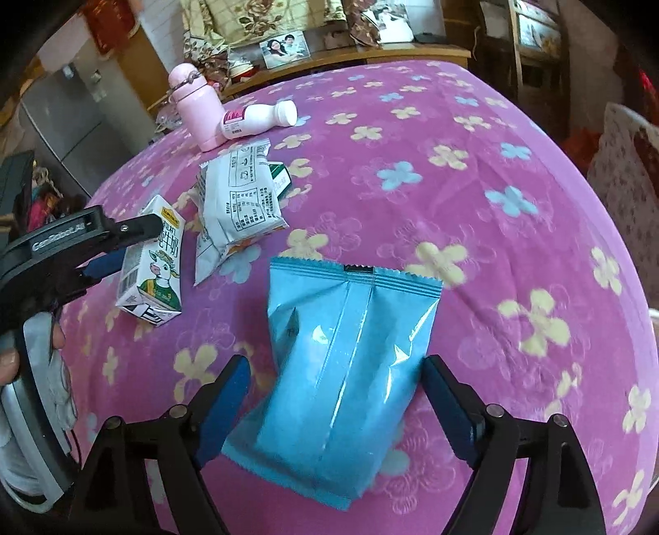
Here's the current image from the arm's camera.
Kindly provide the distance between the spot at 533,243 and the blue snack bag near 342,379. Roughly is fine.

6 inches

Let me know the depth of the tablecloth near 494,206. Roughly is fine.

Its depth is about 6 inches.

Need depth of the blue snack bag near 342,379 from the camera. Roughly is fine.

About 4 inches from the camera.

